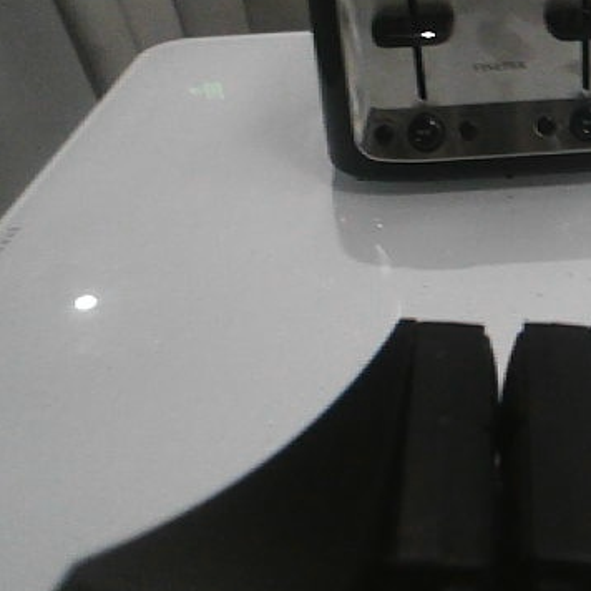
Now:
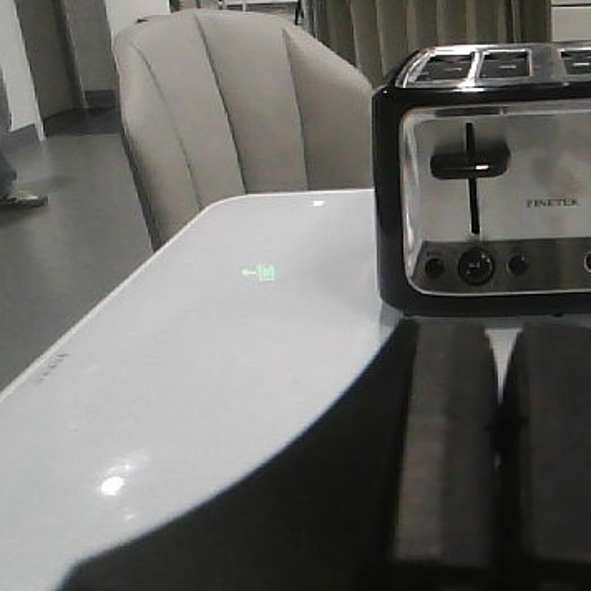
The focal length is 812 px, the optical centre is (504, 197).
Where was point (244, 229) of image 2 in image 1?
[182, 81]
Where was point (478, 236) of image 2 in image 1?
[426, 102]
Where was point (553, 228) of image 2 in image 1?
[502, 92]
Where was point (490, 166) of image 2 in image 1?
[435, 34]
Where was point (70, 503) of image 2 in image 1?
[41, 389]
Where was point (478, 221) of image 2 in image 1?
[425, 87]
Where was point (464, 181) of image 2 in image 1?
[408, 48]
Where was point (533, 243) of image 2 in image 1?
[482, 108]
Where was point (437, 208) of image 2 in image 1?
[382, 74]
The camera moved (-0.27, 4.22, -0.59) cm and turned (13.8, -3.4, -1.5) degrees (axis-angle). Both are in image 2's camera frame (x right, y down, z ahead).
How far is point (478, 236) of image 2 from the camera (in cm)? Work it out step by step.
In image 1: (426, 102)
Lens distortion: small
Corrected for the turn = (426, 102) rotated by (-13.8, 3.4, 1.5) degrees = (475, 297)
Disparity in y = 297 - 236 = 61 px
Pixels from centre = 297 - 197 = 100 px
Depth = (focal length × move down - pixels from centre × move ahead) / disparity = (812 × 4.22 - 100 × (-0.59)) / 61 = (3426.64 - (-59)) / 61 = 3485.64 / 61 = 57.1 cm
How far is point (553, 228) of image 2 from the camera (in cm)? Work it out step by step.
In image 1: (502, 92)
Lens distortion: small
Corrected for the turn = (502, 92) rotated by (-13.8, 3.4, 1.5) degrees = (551, 289)
Disparity in y = 289 - 228 = 61 px
Pixels from centre = 289 - 197 = 92 px
Depth = (focal length × move down - pixels from centre × move ahead) / disparity = (812 × 4.22 - 92 × (-0.59)) / 61 = (3426.64 - (-54.28)) / 61 = 3480.92 / 61 = 57.1 cm
